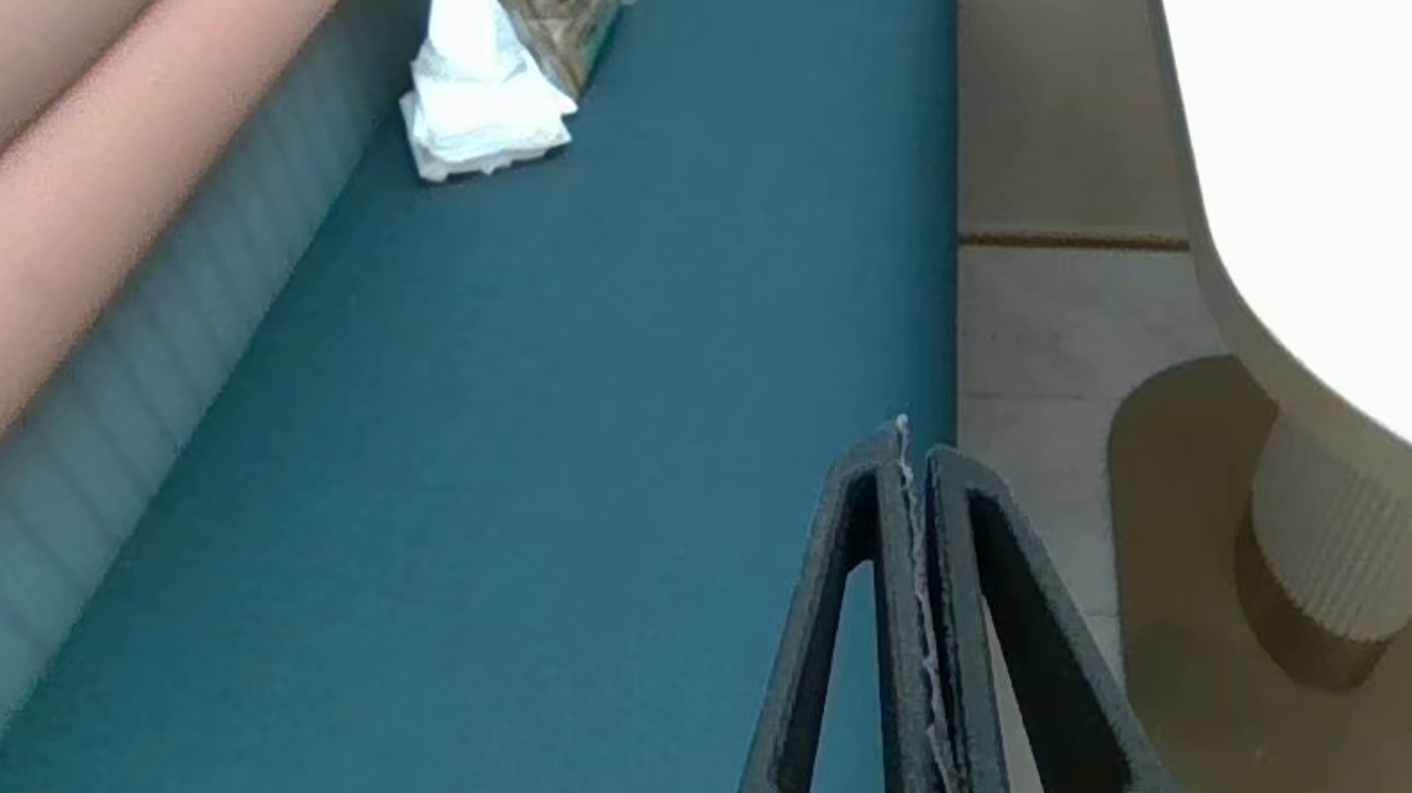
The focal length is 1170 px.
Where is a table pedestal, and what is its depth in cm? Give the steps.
Position in the image: (1336, 575)
Endpoints: (1249, 514), (1405, 625)
Span in the image = √((1405 - 1249)² + (625 - 514)²) = 191 px
True span ≈ 17.4 cm
Depth = focal length × true span / span in the image = 1170 × 17.4 / 191 = 106.6 cm
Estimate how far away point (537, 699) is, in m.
0.648
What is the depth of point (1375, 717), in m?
1.146
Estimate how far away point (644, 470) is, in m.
0.757
